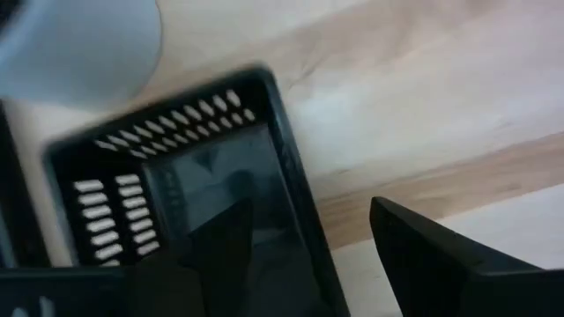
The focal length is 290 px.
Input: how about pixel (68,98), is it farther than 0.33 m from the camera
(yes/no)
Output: No.
